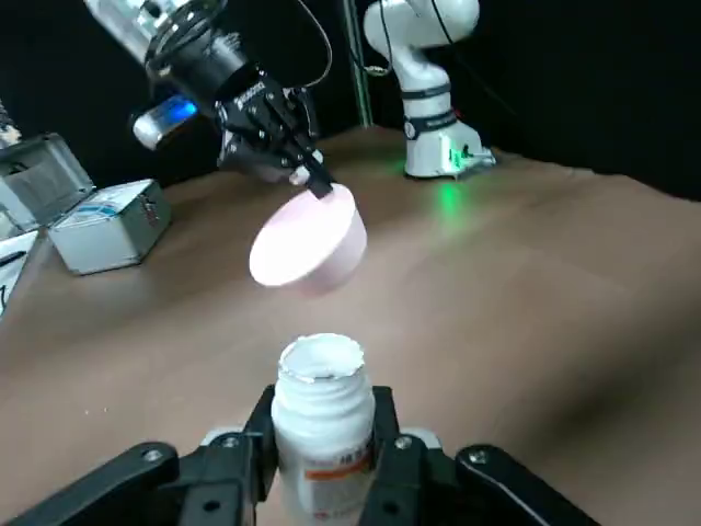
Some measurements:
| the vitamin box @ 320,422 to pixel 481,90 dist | 112cm. |
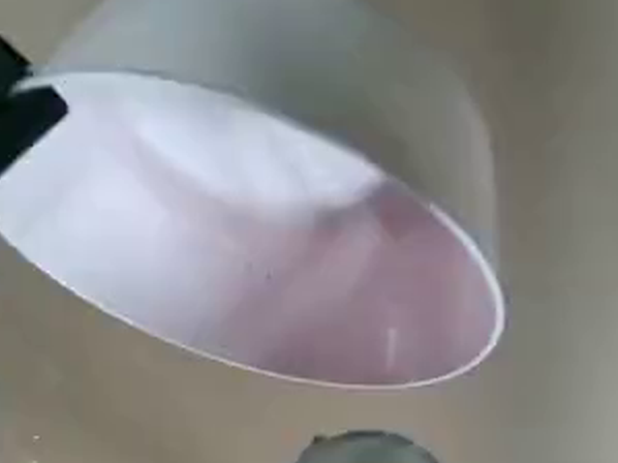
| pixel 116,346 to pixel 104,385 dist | 4cm. |
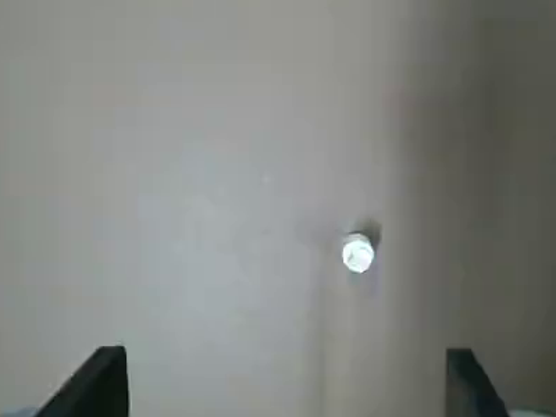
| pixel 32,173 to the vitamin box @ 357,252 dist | 38cm. |
